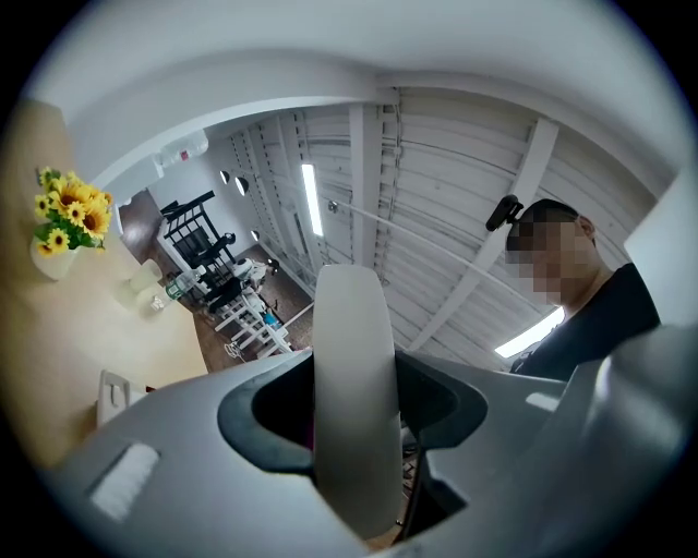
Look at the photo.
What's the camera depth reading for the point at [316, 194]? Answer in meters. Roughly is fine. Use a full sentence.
Along the camera's viewing axis, the point at [316, 194] is 2.3 m out.
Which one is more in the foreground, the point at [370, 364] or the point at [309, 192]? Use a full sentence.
Of the point at [370, 364] and the point at [309, 192], the shallower in depth is the point at [370, 364].
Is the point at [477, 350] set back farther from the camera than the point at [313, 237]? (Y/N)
N.
